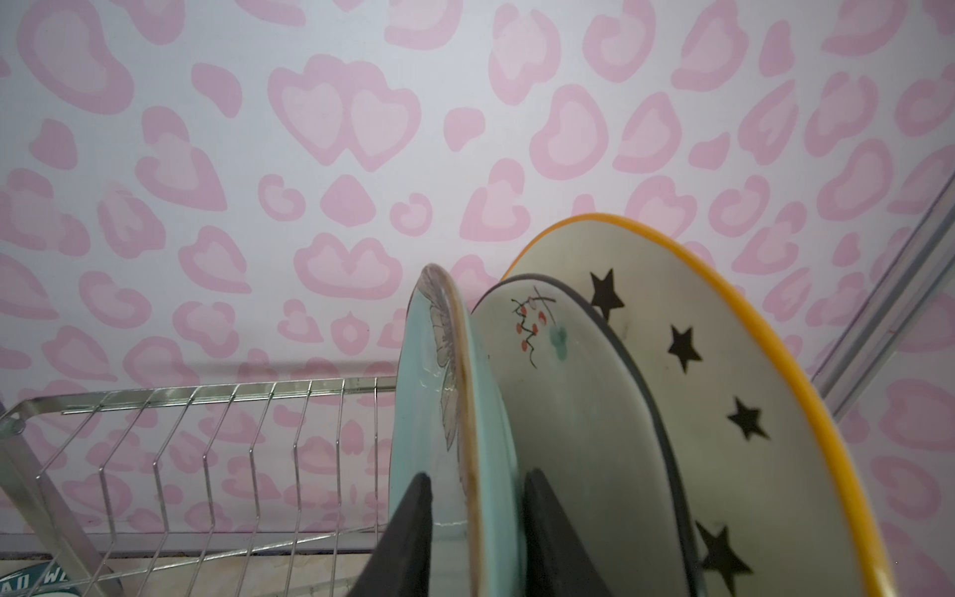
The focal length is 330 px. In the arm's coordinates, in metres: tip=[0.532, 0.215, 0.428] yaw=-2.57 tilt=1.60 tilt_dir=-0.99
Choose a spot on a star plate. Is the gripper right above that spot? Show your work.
Star plate: pixel (734, 413)
Where the gripper would land: (470, 491)
Gap right in the image ~ 0.065 m
Gap up in the image ~ 0.001 m
Image right, in the arm's axes = (cos(yaw), sin(yaw)) = (cos(-2.57), sin(-2.57)) = (-0.841, -0.541)
Image up, in the arm's axes = (-sin(yaw), cos(yaw)) = (0.541, -0.841)
Move = gap right * image right + gap up * image up = 0.065 * (-0.841, -0.541) + 0.001 * (0.541, -0.841) = (-0.054, -0.036) m
Goal = tip + move = (0.532, 0.215) + (-0.054, -0.036) = (0.478, 0.179) m
Length of the move = sqrt((-0.054)**2 + (-0.036)**2) = 0.065 m
Lined up (within 0.02 m)? 0.065 >= 0.02, so no
